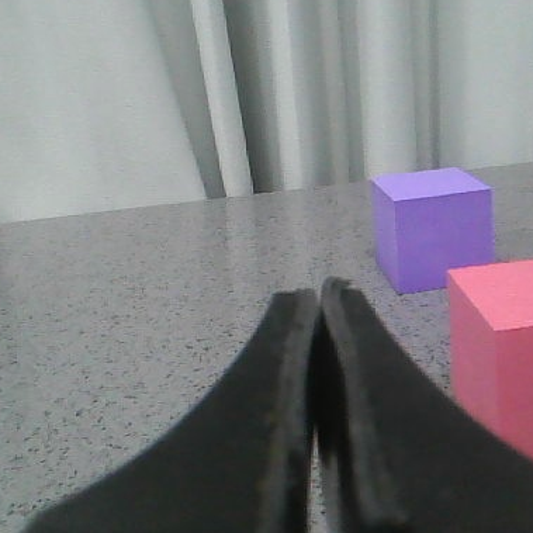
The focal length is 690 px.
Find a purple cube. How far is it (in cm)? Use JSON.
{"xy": [435, 213], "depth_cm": 41.0}
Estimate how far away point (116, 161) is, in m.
0.656
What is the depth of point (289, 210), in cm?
61.4
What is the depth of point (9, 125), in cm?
64.0
